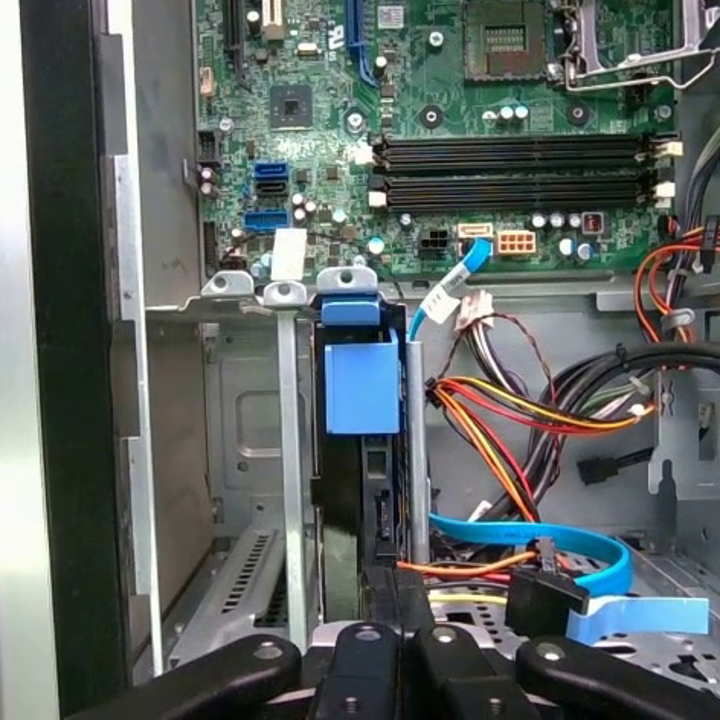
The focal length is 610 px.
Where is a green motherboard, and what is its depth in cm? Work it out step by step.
Pixel: (372, 118)
Endpoints: (199, 133), (670, 133)
Apparent span = 670 − 199 = 471 px
True span ≈ 23.5 cm
Distance = focal length × true span / apparent span = 610 × 23.5 / 471 = 30.4 cm
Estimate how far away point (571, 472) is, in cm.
33.2
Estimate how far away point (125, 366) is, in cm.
16.5
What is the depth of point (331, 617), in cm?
18.2
